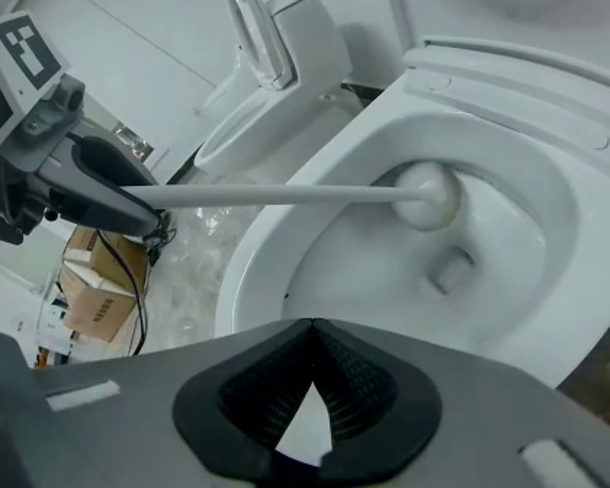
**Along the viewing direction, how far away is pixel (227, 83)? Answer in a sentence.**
By my estimate, pixel (227, 83) is 1.34 metres from the camera.

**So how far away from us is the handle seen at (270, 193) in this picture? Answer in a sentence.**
The depth of the handle seen at (270, 193) is 0.21 metres.

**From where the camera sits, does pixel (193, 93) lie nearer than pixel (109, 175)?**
no

